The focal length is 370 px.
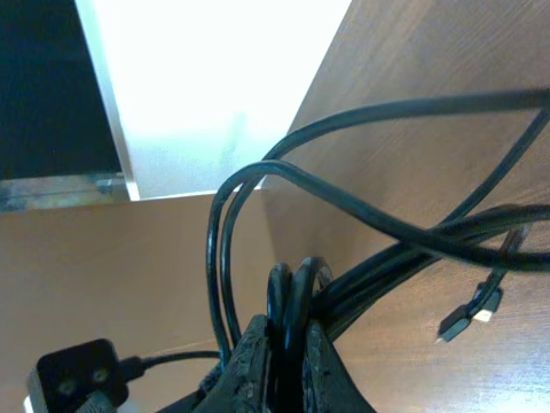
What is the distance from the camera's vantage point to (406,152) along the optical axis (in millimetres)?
482

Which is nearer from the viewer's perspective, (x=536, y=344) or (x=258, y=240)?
(x=536, y=344)

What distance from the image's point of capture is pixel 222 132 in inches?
33.42

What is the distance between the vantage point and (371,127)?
0.553m

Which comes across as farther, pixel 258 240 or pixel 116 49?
pixel 258 240

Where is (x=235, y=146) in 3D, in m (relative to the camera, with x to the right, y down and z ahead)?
(-0.096, -0.148, 0.921)

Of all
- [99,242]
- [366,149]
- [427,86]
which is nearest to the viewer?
[427,86]

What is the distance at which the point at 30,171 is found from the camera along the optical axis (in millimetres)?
1042

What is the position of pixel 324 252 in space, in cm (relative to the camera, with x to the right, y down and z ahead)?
(10.3, 9.5, 76.4)

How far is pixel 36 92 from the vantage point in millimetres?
996

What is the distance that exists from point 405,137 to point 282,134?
1.521 ft

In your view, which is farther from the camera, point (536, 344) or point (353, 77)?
point (353, 77)

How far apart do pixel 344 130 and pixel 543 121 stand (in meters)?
0.356

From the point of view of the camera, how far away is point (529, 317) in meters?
0.335

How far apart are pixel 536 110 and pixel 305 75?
18.64 inches

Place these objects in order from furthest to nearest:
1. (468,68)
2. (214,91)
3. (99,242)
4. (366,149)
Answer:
(99,242) → (214,91) → (366,149) → (468,68)

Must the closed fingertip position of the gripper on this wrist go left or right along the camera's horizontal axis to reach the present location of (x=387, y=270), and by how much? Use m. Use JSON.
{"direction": "right", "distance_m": 0.027}

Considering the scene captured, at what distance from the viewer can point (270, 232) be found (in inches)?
44.59

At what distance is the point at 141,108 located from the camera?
720 mm

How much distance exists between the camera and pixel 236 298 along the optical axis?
1041 mm

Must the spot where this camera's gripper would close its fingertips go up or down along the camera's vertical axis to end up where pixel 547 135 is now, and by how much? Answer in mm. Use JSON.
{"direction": "up", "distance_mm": 94}

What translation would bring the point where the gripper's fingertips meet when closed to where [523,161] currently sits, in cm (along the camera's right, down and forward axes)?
(22.1, -7.5, 22.9)

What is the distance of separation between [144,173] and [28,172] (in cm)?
35.5

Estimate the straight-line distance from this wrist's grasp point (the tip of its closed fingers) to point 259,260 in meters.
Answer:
1.011

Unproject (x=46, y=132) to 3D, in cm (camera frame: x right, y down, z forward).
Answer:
(-60.7, -19.7, 101.3)

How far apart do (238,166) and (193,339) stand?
1.533 ft

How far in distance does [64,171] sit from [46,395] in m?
0.963
